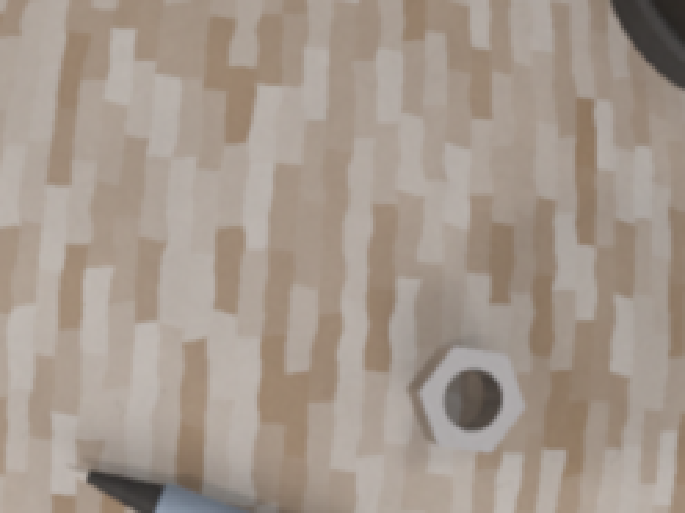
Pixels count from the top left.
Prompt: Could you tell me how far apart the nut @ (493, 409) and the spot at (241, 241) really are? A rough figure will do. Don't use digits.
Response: one hundred millimetres

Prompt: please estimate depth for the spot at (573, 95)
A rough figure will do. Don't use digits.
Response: two hundred sixty-three millimetres

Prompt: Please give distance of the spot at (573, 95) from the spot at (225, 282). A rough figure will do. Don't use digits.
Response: one hundred forty-seven millimetres

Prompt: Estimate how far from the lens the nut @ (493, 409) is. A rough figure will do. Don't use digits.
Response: two hundred thirty-four millimetres

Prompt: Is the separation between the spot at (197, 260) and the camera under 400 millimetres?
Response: yes

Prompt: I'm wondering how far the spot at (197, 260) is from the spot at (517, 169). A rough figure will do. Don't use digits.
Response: one hundred seventeen millimetres

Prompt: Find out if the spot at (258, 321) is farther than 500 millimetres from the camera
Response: no

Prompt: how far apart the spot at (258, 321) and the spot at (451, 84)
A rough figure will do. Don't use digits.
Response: one hundred nine millimetres

